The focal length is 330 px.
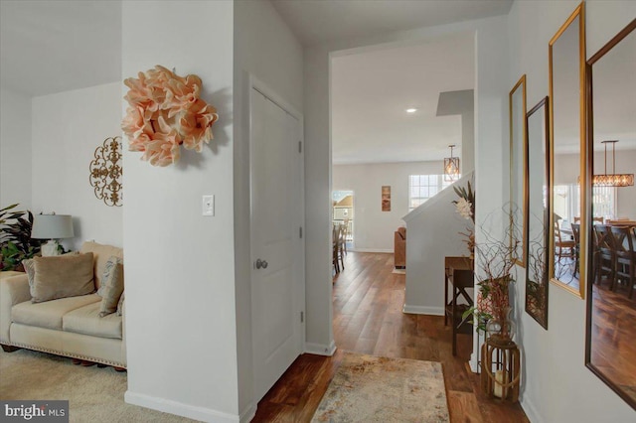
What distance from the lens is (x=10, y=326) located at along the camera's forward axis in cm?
289

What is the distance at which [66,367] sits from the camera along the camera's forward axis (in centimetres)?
264

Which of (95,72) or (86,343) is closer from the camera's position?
(86,343)

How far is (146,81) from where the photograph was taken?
5.93 ft

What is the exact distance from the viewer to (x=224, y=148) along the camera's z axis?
1.83 meters

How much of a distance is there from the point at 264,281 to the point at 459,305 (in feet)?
7.12

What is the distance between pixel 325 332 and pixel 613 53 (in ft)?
8.16

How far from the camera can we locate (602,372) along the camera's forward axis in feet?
3.84

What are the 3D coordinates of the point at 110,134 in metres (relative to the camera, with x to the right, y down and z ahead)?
(-2.30, -0.86, 3.66)

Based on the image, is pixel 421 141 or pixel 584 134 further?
pixel 421 141

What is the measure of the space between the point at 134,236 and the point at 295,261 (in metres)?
1.18

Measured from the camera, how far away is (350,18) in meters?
2.44

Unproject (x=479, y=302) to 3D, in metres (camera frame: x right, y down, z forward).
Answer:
(1.16, 0.65, 2.36)

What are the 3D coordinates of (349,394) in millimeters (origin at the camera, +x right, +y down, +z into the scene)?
(208, 1219, 2193)

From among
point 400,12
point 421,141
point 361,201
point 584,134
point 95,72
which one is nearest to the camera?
point 584,134

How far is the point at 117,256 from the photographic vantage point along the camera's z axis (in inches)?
123

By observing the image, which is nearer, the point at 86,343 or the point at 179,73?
the point at 179,73

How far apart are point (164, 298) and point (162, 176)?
742 millimetres

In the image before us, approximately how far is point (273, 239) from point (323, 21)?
1.67m

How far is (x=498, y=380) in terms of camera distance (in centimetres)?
213

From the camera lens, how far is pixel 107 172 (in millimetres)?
3688

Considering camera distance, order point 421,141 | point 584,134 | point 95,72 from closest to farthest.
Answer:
point 584,134 < point 95,72 < point 421,141

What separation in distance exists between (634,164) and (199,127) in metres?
1.81
